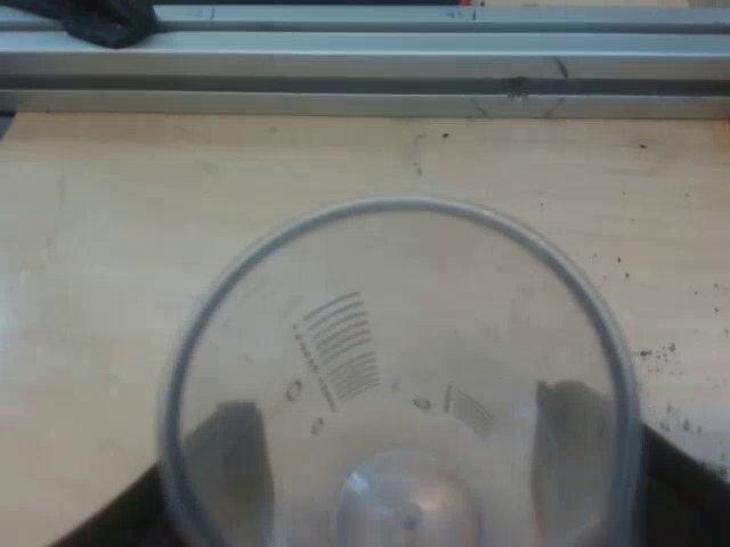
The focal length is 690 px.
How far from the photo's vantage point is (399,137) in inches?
10.35

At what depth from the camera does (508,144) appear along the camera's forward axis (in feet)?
0.849

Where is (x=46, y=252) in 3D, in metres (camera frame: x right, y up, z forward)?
(-0.111, 0.013, 0.236)

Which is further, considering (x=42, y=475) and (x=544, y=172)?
(x=544, y=172)

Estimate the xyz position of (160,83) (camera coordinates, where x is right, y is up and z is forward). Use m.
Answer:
(-0.081, 0.079, 0.264)

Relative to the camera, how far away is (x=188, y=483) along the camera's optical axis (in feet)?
0.229

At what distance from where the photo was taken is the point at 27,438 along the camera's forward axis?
7.80 inches

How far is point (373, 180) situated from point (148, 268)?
0.084 meters

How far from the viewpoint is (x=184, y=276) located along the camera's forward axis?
22.9 centimetres

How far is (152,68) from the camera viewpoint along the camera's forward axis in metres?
0.259

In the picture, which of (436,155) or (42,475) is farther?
(436,155)

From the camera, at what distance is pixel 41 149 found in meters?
0.264

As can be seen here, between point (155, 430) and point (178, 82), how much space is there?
0.137 meters

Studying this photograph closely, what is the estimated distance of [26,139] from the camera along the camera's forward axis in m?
0.267

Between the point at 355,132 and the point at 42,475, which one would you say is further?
the point at 355,132

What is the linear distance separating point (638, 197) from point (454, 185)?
2.50 inches

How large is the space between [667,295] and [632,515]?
16.9 centimetres

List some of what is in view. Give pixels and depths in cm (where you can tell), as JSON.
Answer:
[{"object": "metal rail", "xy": [365, 57], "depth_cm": 24.9}, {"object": "measuring glass", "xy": [398, 331]}, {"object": "pale wooden bench", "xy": [115, 228], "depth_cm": 24.2}]
